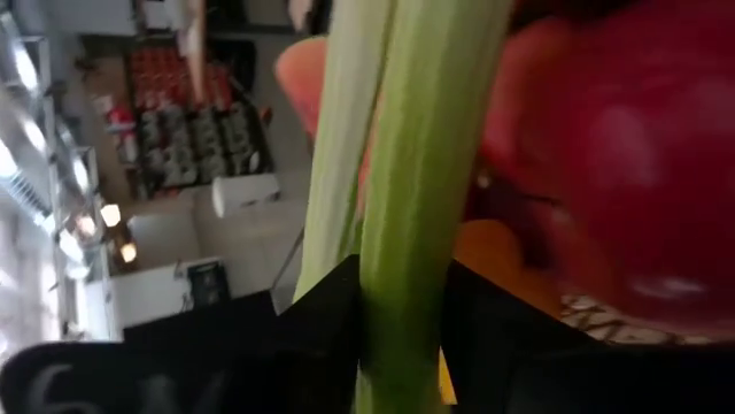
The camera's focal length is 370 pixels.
Prompt: am i right that the point at (283, 247) is further from camera than the point at (198, 64)
Yes or no?
Response: Yes

Prompt: The point at (702, 200) is how far from the camera? Measure in metres.
Response: About 0.07 meters

Prompt: Estimate depth: the point at (388, 299). Measure in metres.
Response: About 0.08 meters

Prompt: Distance of the point at (330, 280) from the lens? Measure in metres.
Response: About 0.09 meters

